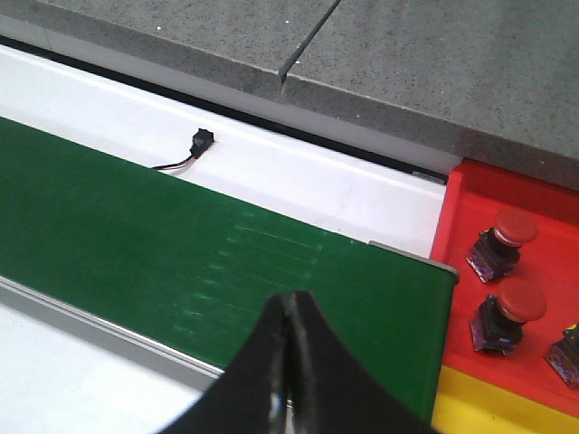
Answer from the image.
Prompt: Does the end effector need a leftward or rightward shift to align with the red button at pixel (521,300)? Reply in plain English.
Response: Relative to the end effector, the red button at pixel (521,300) falls on the right.

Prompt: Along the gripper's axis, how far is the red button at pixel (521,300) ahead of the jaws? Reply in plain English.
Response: The approach depth from the fingertips to the red button at pixel (521,300) is about 204 millimetres.

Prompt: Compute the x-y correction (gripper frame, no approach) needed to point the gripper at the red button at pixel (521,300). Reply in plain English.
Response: Aligning the claw with the red button at pixel (521,300) in the gripper's frame takes 178 millimetres right and 120 millimetres down.

